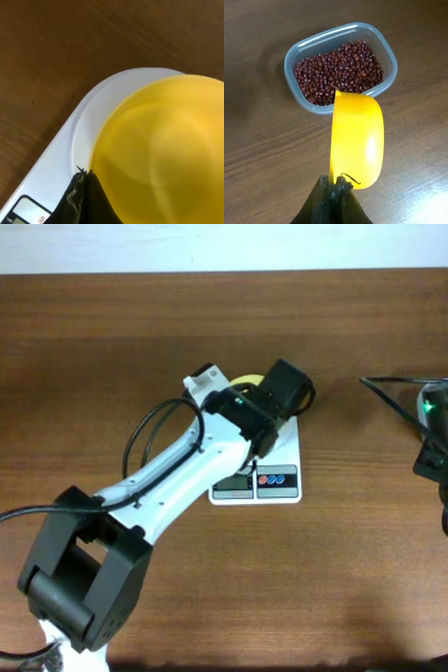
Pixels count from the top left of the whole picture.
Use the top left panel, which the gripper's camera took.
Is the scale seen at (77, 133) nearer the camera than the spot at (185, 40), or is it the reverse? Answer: It's the scale seen at (77, 133).
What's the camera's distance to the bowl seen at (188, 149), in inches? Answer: 6.1 in from the camera.
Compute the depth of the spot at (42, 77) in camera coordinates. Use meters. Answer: The depth is 0.186 m.
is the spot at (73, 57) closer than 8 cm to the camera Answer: No
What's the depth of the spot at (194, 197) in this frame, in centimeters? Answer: Roughly 15.4 cm from the viewpoint.
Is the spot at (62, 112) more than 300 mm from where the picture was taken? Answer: No
